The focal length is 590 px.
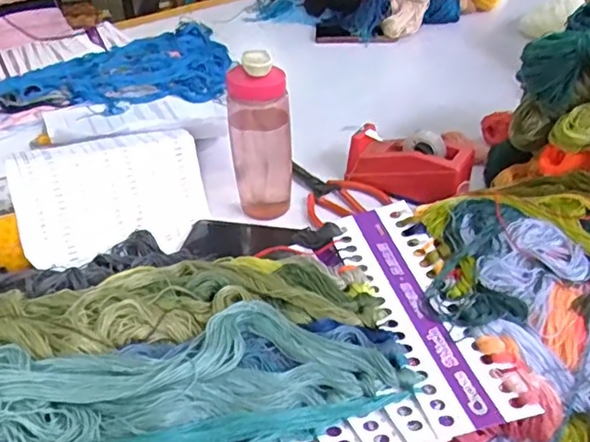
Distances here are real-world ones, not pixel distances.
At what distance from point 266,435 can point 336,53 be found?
0.925 m

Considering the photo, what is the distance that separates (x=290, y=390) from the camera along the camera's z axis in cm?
42.4

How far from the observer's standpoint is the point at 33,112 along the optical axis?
944 mm

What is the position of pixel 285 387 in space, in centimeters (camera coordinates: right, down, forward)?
(-0.7, 12.1, 42.5)

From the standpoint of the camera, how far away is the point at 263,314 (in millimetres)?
460

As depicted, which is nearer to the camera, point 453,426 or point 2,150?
point 453,426

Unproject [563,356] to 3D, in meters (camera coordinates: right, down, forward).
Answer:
(0.217, 0.110, 0.475)

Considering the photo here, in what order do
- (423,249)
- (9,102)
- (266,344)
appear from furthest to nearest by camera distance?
(9,102) > (423,249) > (266,344)

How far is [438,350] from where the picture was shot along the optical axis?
46.5cm

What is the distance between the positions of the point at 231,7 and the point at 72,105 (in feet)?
1.855

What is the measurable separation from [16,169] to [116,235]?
125mm

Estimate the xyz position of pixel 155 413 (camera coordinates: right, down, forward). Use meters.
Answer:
(-0.095, 0.131, 0.400)

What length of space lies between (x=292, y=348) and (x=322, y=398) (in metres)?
0.042

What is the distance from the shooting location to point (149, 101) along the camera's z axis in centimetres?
97.3

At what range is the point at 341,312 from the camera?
0.480 metres

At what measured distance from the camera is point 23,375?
410 millimetres

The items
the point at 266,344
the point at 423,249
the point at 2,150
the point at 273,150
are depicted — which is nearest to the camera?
the point at 266,344

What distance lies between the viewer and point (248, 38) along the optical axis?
4.034 ft

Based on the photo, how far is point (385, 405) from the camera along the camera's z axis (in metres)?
0.425

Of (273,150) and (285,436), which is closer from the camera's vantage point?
(285,436)

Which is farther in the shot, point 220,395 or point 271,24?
point 271,24

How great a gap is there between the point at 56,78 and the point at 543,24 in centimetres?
93.7

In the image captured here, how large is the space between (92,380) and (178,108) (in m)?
0.625
